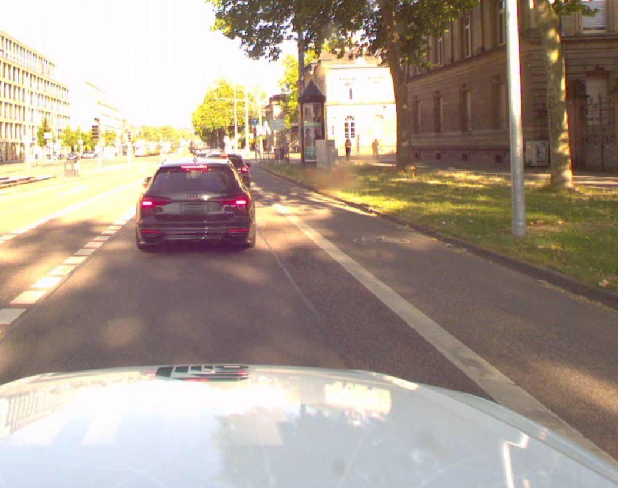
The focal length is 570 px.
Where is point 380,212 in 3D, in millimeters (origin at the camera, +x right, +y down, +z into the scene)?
(1445, -746, 13299)

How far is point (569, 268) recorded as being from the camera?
713cm

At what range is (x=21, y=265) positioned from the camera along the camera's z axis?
286 inches

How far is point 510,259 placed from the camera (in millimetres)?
7937

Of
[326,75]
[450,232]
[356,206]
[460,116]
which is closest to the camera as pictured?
[450,232]

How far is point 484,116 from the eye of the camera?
29.8 m

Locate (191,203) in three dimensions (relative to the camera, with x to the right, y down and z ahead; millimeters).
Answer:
(-1756, -571, 8158)

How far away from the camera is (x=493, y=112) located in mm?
28834

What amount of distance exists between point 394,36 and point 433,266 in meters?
18.4

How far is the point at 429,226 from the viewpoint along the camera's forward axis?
1076 centimetres

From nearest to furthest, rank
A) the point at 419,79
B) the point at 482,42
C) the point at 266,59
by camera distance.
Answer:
the point at 266,59 → the point at 482,42 → the point at 419,79

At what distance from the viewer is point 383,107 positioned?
67923 millimetres

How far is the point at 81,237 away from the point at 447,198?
337 inches

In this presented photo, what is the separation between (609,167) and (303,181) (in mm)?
10683

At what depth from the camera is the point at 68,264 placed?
751 cm

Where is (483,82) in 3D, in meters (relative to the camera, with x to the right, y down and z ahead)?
(8.29, -7.97, 29.45)

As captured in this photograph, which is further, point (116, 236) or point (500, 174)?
point (500, 174)

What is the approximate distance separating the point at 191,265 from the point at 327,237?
129 inches

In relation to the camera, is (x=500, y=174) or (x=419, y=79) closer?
(x=500, y=174)

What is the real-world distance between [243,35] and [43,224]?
16428mm

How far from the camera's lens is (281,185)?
24.4 meters

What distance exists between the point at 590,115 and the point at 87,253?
20308 mm

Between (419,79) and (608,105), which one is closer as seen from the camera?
(608,105)
